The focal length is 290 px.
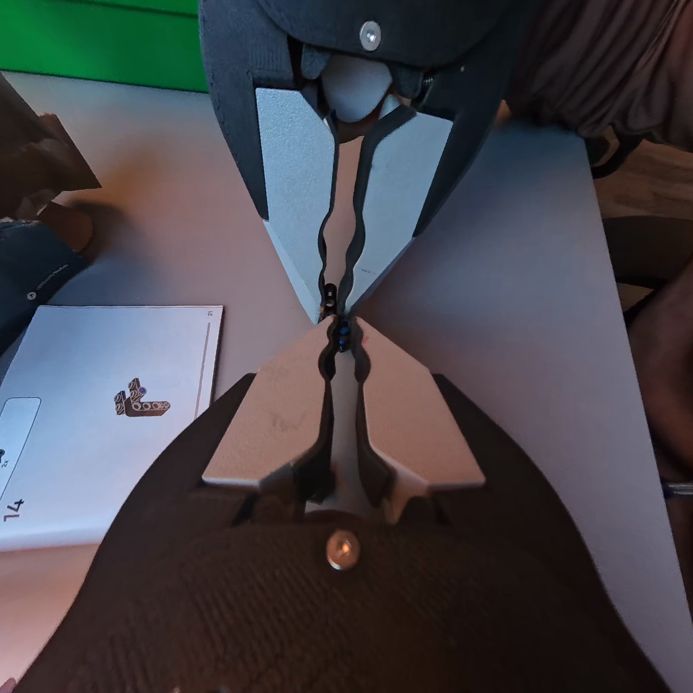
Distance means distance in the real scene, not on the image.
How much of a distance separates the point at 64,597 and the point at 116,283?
0.155m

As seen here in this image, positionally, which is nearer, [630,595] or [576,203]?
[630,595]

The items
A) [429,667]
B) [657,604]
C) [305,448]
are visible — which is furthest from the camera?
[657,604]

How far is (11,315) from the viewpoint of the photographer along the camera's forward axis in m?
0.154

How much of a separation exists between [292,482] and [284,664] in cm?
3.1

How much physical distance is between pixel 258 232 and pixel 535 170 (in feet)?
0.793

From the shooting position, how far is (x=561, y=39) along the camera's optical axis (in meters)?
0.198

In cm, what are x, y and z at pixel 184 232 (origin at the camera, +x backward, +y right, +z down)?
(-19.7, -10.9, -7.7)

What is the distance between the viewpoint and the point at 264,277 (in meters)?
0.189

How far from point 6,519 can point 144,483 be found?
0.429 feet

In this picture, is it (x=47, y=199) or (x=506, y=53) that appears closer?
(x=506, y=53)

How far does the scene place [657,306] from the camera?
0.754ft

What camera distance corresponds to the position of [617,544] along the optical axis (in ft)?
0.479

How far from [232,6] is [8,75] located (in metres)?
0.332

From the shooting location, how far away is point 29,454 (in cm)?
13.8

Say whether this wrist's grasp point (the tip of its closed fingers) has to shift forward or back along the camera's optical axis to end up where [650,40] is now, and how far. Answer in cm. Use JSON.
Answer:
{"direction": "forward", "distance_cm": 4.8}

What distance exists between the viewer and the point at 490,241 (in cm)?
21.7

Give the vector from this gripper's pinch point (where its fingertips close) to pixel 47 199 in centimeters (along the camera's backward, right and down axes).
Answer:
(-3.6, -19.3, -8.0)

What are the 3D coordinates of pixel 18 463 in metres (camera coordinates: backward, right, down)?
(-0.136, -0.153, 0.055)

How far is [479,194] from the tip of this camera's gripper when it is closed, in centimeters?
17.4

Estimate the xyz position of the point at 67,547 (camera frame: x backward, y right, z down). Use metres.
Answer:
(-0.126, -0.121, 0.087)

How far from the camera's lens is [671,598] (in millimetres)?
139

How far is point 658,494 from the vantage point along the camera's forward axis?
15.7 cm

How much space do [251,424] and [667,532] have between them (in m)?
0.218

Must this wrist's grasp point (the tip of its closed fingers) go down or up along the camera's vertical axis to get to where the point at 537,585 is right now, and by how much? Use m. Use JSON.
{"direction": "down", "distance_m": 0.053}

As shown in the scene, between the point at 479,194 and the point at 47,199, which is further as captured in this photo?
the point at 479,194

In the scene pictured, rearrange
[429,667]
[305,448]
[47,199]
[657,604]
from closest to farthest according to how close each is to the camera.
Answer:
[429,667], [305,448], [657,604], [47,199]
